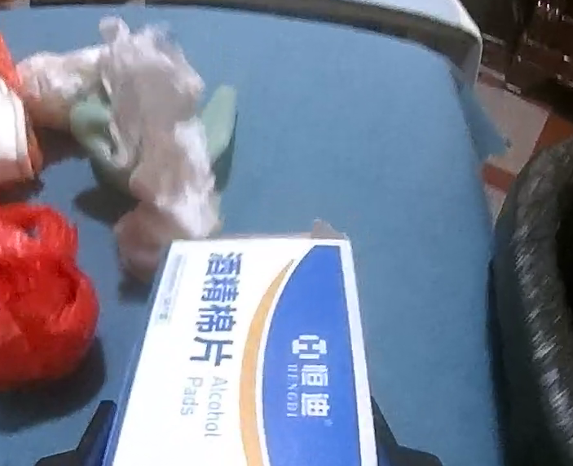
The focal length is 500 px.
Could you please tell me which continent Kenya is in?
Kenya is in Africa.
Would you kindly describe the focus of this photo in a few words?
Somewhat soft and blurry
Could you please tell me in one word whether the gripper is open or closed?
Open
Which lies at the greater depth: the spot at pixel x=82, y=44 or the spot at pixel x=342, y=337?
My answer is the spot at pixel x=82, y=44.
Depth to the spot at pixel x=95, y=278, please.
That's 7.1 inches.
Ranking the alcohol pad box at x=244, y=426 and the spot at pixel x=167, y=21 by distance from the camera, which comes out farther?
Probably the spot at pixel x=167, y=21.
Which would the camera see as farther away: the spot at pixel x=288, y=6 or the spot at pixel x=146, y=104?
That would be the spot at pixel x=288, y=6.
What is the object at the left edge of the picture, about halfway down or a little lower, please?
A crumpled red plastic bag
